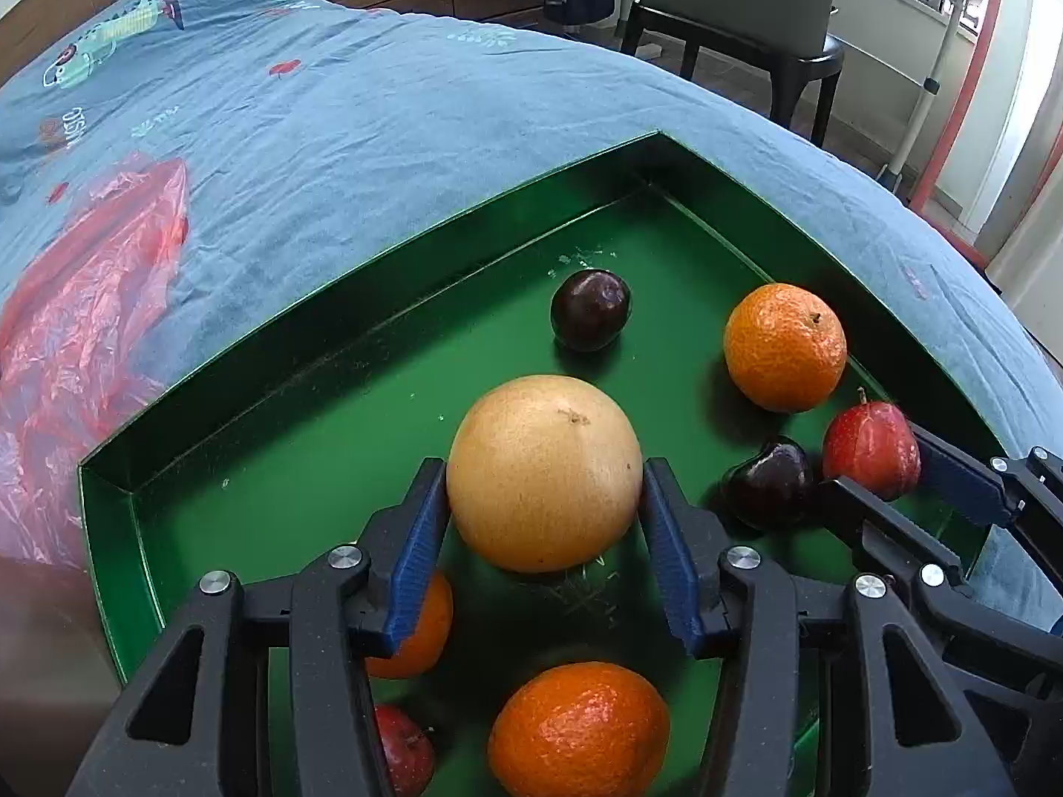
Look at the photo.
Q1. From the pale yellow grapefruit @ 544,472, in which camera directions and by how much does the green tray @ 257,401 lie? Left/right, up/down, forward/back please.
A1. 0.112 metres to the left; 0.006 metres up; 0.058 metres forward

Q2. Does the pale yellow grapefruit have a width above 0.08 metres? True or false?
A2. False

